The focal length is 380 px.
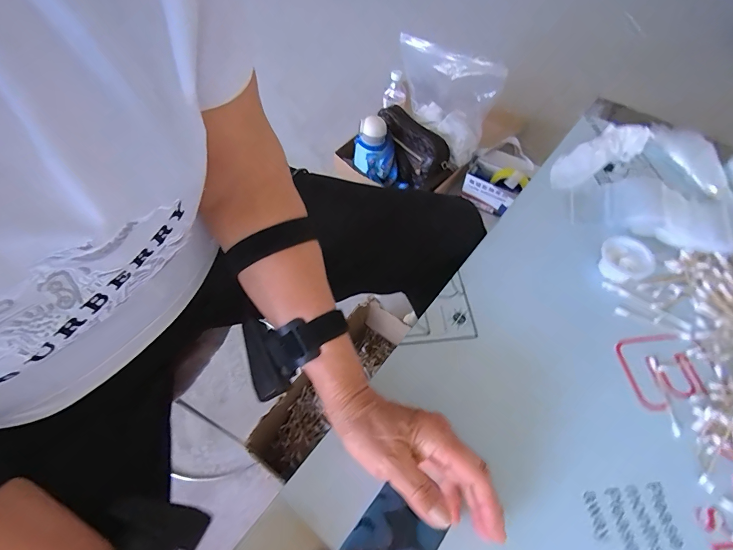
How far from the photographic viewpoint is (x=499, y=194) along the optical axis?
1.026 meters

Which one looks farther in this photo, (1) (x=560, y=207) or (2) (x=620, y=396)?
(1) (x=560, y=207)

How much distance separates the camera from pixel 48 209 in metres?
0.162

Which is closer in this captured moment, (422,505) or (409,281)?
(422,505)

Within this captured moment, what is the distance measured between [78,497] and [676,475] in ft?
1.545

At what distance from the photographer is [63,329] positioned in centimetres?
19.4

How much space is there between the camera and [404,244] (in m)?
0.641

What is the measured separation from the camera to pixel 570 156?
51.4 cm

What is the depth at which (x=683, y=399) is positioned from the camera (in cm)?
35.5

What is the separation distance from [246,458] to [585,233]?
28.74 inches

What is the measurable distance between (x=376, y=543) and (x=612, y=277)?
14.29 inches

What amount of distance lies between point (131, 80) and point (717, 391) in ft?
1.632

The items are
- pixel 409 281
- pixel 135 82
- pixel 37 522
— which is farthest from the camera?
pixel 409 281

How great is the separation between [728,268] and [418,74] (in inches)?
33.55

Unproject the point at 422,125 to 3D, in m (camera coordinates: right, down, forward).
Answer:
(0.157, -0.419, 1.053)

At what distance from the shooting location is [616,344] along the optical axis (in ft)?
1.274

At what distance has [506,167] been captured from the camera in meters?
1.011

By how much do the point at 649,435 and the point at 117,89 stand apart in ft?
1.527

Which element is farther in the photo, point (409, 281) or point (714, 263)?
point (409, 281)

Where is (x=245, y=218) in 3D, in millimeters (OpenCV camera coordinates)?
(-94, -44, 294)

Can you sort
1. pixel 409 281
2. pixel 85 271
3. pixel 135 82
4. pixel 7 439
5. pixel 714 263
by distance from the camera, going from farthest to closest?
pixel 409 281 > pixel 714 263 > pixel 7 439 > pixel 85 271 > pixel 135 82

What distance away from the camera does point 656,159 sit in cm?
53.8

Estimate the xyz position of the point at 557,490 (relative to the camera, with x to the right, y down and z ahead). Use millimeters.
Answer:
(165, 186, 324)
